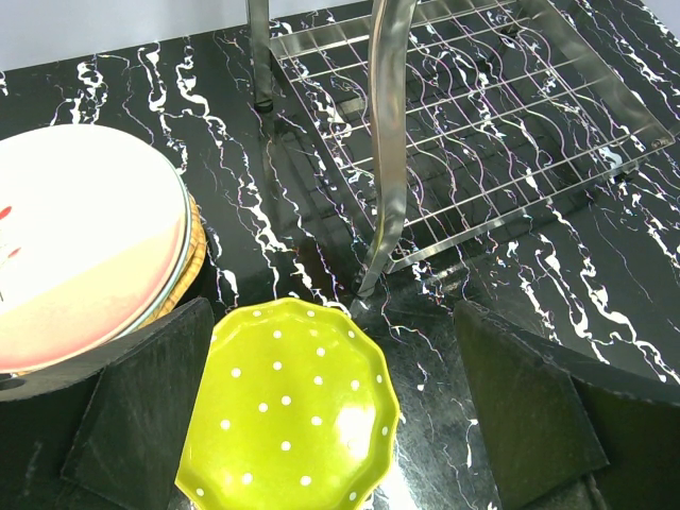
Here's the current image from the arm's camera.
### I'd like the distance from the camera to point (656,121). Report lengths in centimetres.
45.9

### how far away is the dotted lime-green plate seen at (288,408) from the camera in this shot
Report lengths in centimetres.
36.1

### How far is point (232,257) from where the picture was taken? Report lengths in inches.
16.5

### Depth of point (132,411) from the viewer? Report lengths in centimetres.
9.1

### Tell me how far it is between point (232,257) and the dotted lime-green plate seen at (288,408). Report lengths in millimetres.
158

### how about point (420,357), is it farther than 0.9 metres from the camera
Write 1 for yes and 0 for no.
0

